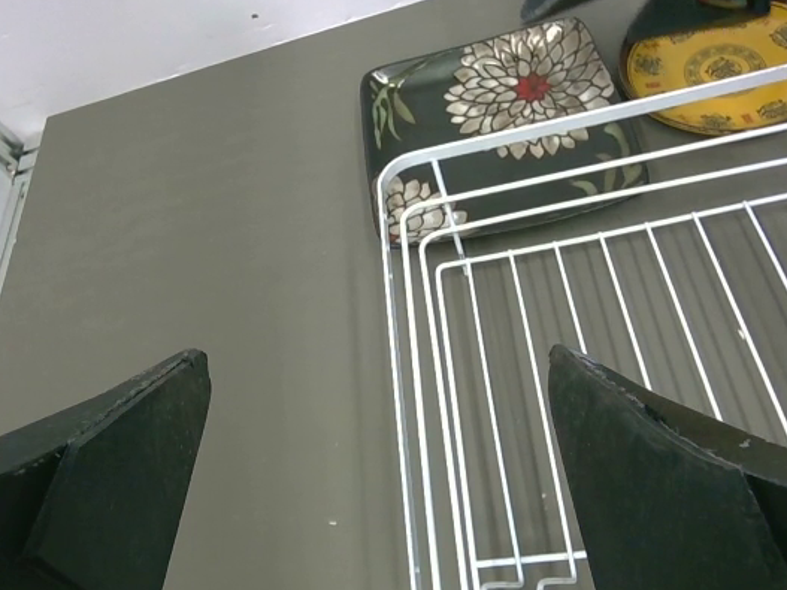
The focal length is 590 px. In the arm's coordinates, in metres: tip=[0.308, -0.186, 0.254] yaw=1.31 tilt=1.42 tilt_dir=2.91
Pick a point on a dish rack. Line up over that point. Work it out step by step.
Dish rack: at (698, 286)
Where the gripper would land: (473, 519)
Offset right in the image ≈ 0.156 m
Offset up in the image ≈ 0.134 m
Image right, in the arm's axes = (cos(yaw), sin(yaw)) = (cos(1.31), sin(1.31)) = (0.258, 0.966)
Image up, in the arm's axes = (-sin(yaw), cos(yaw)) = (-0.966, 0.258)
Move = offset right * image right + offset up * image up = 0.156 * (0.258, 0.966) + 0.134 * (-0.966, 0.258) = (-0.089, 0.185) m
New position = tip + move = (0.308, -0.186) + (-0.089, 0.185) = (0.219, -0.001) m
Distance to move = sqrt((-0.089)^2 + 0.185^2) = 0.205 m
Lined up to begin with (within 0.02 m)? 0.205 >= 0.02, so no
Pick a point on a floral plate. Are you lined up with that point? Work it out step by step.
Floral plate: at (541, 72)
Where the gripper would land: (473, 519)
Offset right in the image ≈ 0.088 m
Offset up in the image ≈ 0.343 m
Image right, in the arm's axes = (cos(yaw), sin(yaw)) = (cos(1.31), sin(1.31)) = (0.258, 0.966)
Image up, in the arm's axes = (-sin(yaw), cos(yaw)) = (-0.966, 0.258)
Move = offset right * image right + offset up * image up = 0.088 * (0.258, 0.966) + 0.343 * (-0.966, 0.258) = (-0.309, 0.174) m
New position = tip + move = (0.308, -0.186) + (-0.309, 0.174) = (-0.001, -0.012) m
Distance to move = sqrt((-0.309)^2 + 0.174^2) = 0.355 m
Lined up (within 0.02 m)? 0.355 >= 0.02, so no
